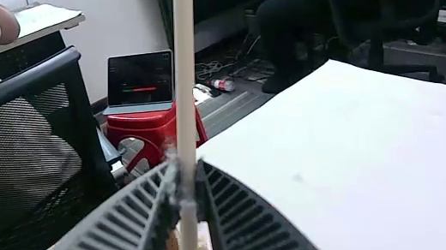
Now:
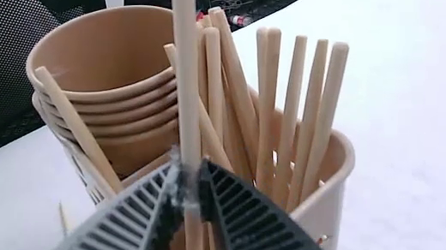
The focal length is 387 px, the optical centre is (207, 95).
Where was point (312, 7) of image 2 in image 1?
[289, 103]
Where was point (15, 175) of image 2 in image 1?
out of view
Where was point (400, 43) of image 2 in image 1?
[371, 141]
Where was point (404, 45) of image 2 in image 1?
[374, 144]
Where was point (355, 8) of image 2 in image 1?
[327, 104]
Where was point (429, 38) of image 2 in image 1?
[395, 135]
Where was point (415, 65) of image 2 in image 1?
[386, 165]
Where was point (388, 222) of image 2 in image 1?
out of view
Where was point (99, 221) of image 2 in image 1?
on the gripper
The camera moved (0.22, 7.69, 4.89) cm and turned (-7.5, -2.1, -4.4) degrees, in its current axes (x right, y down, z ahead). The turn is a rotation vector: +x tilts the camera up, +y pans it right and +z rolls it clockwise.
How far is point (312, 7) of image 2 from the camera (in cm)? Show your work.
Match in image 1: (289, 103)
Lens distortion: small
With the camera's turn undone = (289, 103) rotated by (7.5, 2.1, 4.4) degrees = (305, 59)
Disparity in y = 59 - 7 = 52 px
Pixels from centre = 59 - 95 = -36 px
Depth = (focal length * move down - pixels from centre * move ahead) / disparity = (387 * 7.69 - (-36) * 4.89) / 52 = (2976.03 - (-176.04)) / 52 = 3152.07 / 52 = 60.6 cm
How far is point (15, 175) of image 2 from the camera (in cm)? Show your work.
Match in image 1: out of view, so can't triangulate
Depth ≈ 41.6 cm
